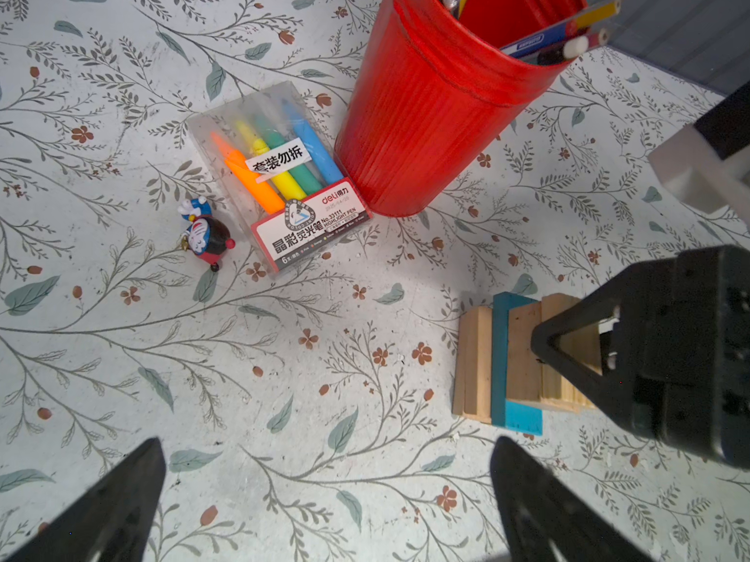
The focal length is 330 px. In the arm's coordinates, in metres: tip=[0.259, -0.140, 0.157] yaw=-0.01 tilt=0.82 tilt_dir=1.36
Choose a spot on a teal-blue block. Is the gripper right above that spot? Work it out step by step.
Teal-blue block: pixel (499, 351)
Going straight down, the gripper lands at: (278, 420)
Offset right in the image: about 0.155 m
Offset up in the image: about 0.043 m
Image right, in the arm's axes = (cos(yaw), sin(yaw)) = (cos(-0.01), sin(-0.01)) = (1.000, -0.010)
Image up, in the arm's axes = (-sin(yaw), cos(yaw)) = (0.010, 1.000)
Move = offset right * image right + offset up * image up = 0.155 * (1.000, -0.010) + 0.043 * (0.010, 1.000) = (0.155, 0.041) m
Target = tip + move = (0.259, -0.140) + (0.155, 0.041) = (0.414, -0.099) m
Distance to move = sqrt(0.155^2 + 0.041^2) = 0.160 m
Lined up (within 0.02 m)? 0.160 >= 0.02, so no
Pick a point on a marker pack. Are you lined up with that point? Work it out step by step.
Marker pack: pixel (289, 179)
Going straight down, the gripper lands at: (278, 420)
Offset right in the image: about -0.001 m
Offset up in the image: about 0.168 m
Image right, in the arm's axes = (cos(yaw), sin(yaw)) = (cos(-0.01), sin(-0.01)) = (1.000, -0.010)
Image up, in the arm's axes = (-sin(yaw), cos(yaw)) = (0.010, 1.000)
Move = offset right * image right + offset up * image up = -0.001 * (1.000, -0.010) + 0.168 * (0.010, 1.000) = (0.001, 0.168) m
Target = tip + move = (0.259, -0.140) + (0.001, 0.168) = (0.260, 0.028) m
Distance to move = sqrt(0.001^2 + 0.168^2) = 0.168 m
Lined up (within 0.02 m)? 0.168 >= 0.02, so no
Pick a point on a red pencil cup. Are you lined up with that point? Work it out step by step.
Red pencil cup: pixel (430, 103)
Going straight down, the gripper lands at: (278, 420)
Offset right in the image: about 0.067 m
Offset up in the image: about 0.160 m
Image right, in the arm's axes = (cos(yaw), sin(yaw)) = (cos(-0.01), sin(-0.01)) = (1.000, -0.010)
Image up, in the arm's axes = (-sin(yaw), cos(yaw)) = (0.010, 1.000)
Move = offset right * image right + offset up * image up = 0.067 * (1.000, -0.010) + 0.160 * (0.010, 1.000) = (0.069, 0.159) m
Target = tip + move = (0.259, -0.140) + (0.069, 0.159) = (0.328, 0.019) m
Distance to move = sqrt(0.069^2 + 0.159^2) = 0.173 m
Lined up (within 0.02 m)? 0.173 >= 0.02, so no
